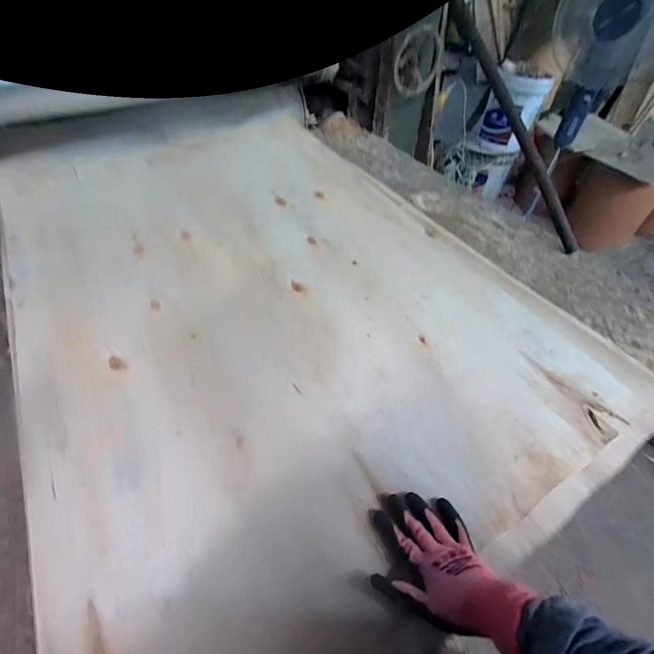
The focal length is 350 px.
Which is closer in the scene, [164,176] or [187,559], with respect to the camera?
[187,559]

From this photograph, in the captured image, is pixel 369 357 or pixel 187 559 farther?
pixel 369 357

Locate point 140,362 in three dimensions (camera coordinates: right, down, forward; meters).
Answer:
(-0.313, 0.060, 0.597)

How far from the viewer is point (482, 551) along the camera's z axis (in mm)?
435

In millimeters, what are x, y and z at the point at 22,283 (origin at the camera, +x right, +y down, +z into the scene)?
(-586, -84, 684)

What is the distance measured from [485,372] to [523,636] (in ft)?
1.17

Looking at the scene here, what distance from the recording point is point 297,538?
434 mm

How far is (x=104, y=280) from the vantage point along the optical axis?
0.71 meters

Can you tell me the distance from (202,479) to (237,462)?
0.05m

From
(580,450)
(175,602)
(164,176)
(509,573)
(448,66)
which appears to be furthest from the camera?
(448,66)

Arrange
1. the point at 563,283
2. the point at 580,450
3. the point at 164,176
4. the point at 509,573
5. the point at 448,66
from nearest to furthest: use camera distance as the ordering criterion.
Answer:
the point at 509,573 → the point at 580,450 → the point at 563,283 → the point at 164,176 → the point at 448,66

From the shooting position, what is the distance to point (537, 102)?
6.091ft

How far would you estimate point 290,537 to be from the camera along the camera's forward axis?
1.424 ft

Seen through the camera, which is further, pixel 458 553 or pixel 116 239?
pixel 116 239

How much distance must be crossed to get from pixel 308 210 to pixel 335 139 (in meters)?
0.47

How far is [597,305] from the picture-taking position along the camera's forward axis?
0.71m

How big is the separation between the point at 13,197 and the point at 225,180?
519 mm

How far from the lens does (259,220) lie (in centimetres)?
82.5

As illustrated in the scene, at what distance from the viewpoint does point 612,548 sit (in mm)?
1153

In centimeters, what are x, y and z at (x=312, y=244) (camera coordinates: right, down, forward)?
(-3.2, -17.9, 77.4)

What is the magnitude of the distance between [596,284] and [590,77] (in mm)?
1096

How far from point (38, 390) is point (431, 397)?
60.6 centimetres

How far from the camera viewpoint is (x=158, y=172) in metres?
0.98
